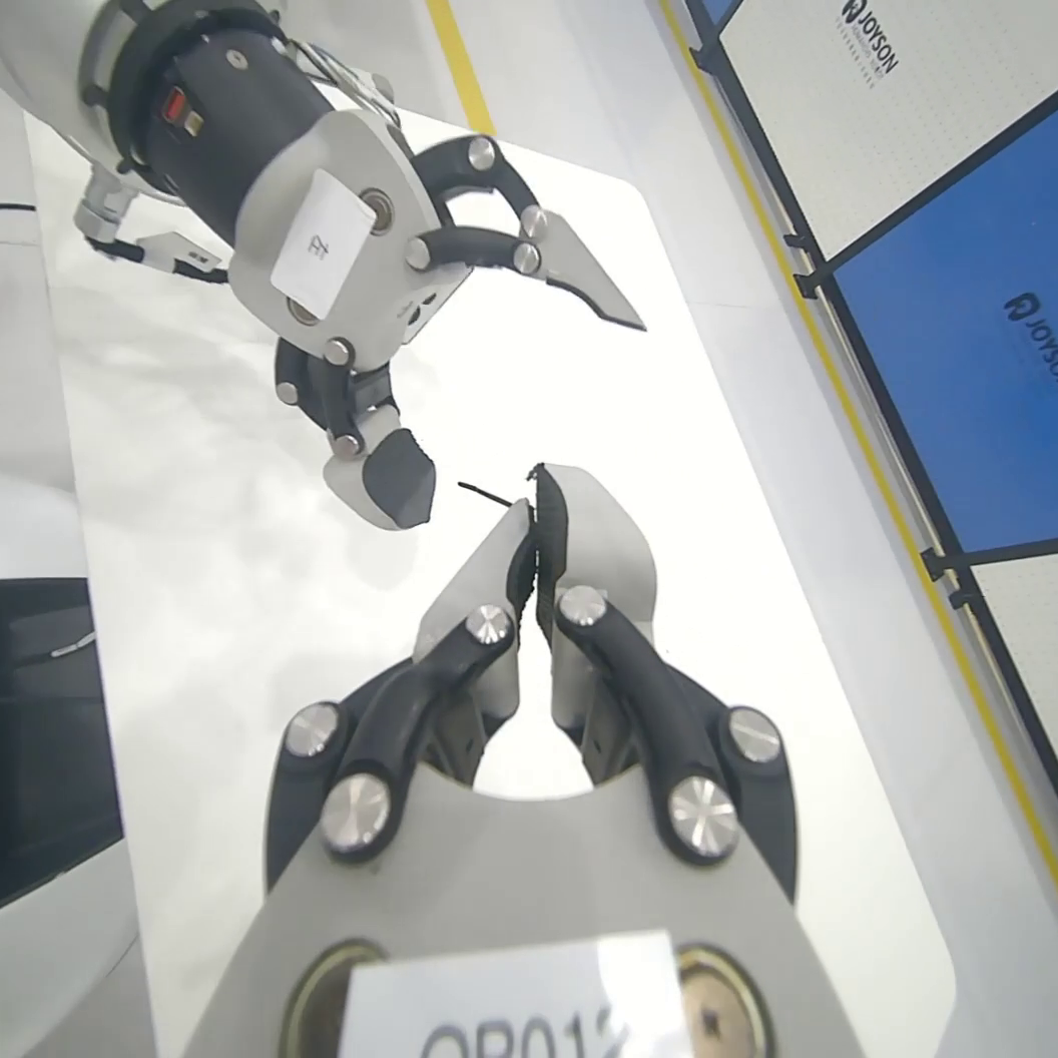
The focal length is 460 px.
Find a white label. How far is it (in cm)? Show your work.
Pixel: (325, 240)
Edge pixels: (296, 302), (348, 189)
Apparent size = √((348 - 296)² + (302 - 189)²) = 124 px
Physical size ≈ 3.8 cm
Distance from the camera = focal length · physical size / apparent size = 460 · 3.8 / 124 = 14.1 cm
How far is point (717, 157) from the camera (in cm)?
206.9
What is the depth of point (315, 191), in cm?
13.2
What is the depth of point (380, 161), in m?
0.129
